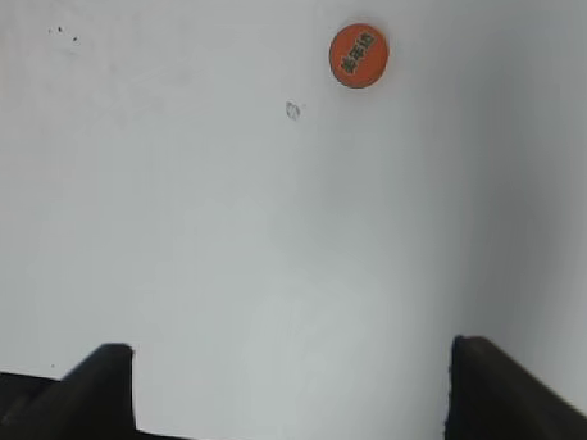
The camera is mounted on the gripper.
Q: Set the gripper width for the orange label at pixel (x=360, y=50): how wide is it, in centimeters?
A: 2.8
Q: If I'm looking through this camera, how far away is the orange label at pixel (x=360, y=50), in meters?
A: 0.305
